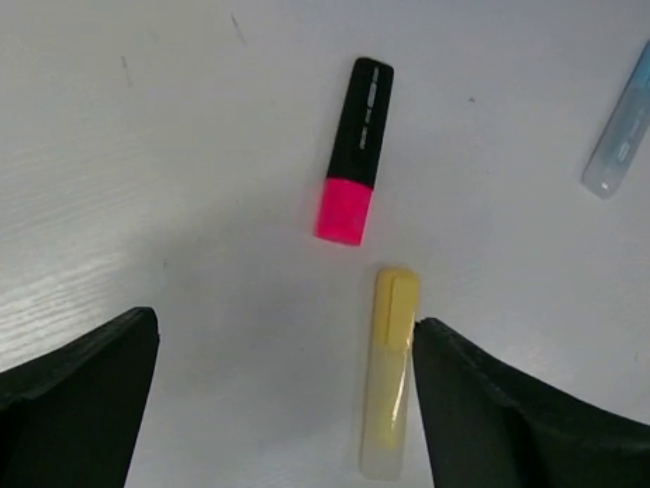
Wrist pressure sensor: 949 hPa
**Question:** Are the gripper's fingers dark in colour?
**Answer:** Yes, they are.

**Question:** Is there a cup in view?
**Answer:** No, there is no cup in view.

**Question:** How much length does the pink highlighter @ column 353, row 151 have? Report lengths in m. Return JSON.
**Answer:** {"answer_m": 0.105}

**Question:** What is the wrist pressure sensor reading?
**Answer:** The wrist pressure sensor reads 949 hPa.

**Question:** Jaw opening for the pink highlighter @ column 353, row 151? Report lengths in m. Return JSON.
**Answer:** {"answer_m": 0.025}

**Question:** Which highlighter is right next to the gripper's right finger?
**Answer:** The yellow highlighter is next to the right finger.

